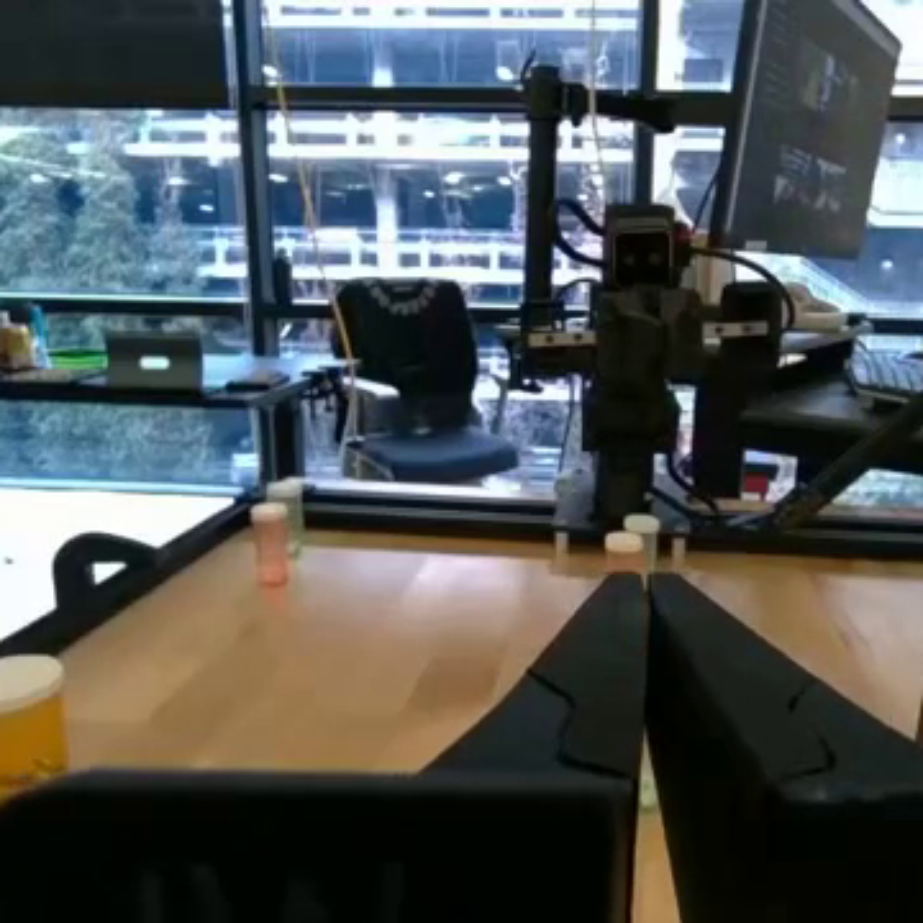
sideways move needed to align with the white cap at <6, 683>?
271 millimetres to the left.
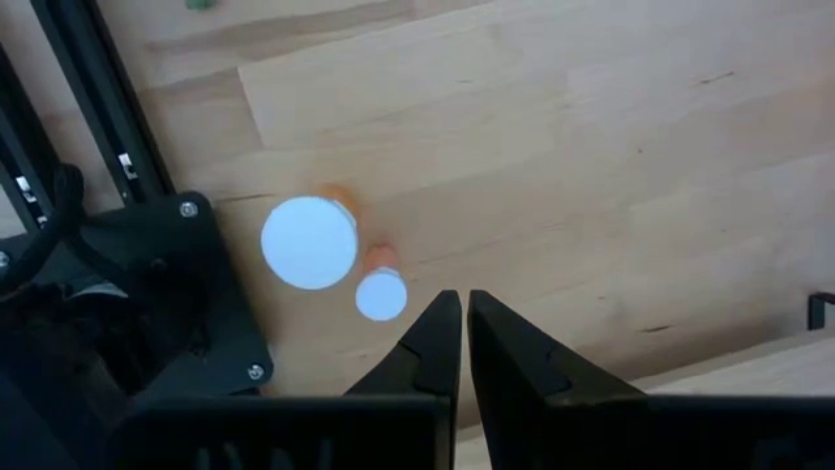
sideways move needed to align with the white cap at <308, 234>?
64 millimetres to the left.
